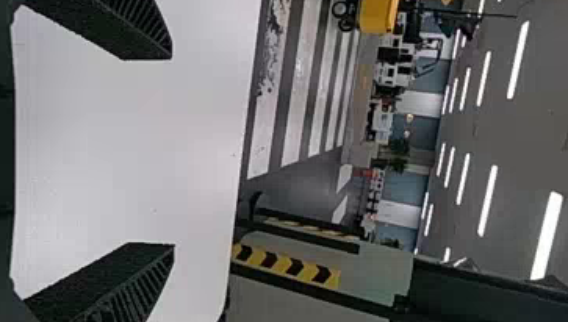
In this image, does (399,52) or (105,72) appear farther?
(399,52)

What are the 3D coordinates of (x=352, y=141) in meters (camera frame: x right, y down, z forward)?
(1.471, -0.419, 7.159)

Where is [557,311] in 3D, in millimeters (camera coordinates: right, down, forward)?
(1052, 581, 1266)

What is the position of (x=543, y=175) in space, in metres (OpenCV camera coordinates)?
(3.002, 0.173, 3.765)

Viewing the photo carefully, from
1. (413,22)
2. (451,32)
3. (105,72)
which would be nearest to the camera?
(105,72)

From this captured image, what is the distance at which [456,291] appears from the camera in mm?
1377

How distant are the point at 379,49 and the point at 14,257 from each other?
29.963ft

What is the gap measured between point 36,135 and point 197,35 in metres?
0.230

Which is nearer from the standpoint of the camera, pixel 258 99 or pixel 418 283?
pixel 418 283

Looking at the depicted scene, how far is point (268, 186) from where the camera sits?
3.012m

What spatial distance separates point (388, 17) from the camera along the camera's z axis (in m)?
3.870

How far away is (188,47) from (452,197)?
31.103 feet

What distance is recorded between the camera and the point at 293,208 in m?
3.906

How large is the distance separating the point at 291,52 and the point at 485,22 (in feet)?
26.162

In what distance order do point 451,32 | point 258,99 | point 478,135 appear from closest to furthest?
point 258,99 < point 451,32 < point 478,135

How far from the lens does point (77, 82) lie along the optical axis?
0.288 m

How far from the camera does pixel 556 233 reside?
3265 mm

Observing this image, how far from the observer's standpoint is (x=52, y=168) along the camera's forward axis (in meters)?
0.282

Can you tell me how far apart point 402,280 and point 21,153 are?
2.444m

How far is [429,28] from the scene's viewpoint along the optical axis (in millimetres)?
10487

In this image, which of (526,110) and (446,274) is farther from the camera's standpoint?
(526,110)

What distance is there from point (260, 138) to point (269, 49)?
0.669 metres

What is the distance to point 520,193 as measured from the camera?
4.337 m
